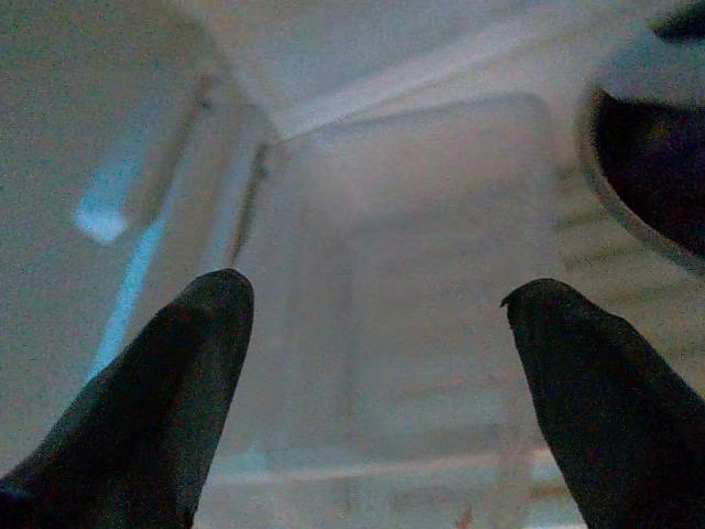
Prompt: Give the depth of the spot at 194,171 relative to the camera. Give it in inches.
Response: The depth is 9.8 in.

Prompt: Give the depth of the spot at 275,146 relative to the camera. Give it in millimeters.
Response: Estimated at 318 mm.

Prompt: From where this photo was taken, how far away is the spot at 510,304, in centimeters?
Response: I'd say 10.3 cm.

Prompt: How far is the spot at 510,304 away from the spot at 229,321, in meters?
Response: About 0.063 m, straight-line.

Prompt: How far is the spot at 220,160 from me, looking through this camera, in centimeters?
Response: Estimated at 27.2 cm.

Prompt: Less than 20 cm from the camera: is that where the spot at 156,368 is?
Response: yes

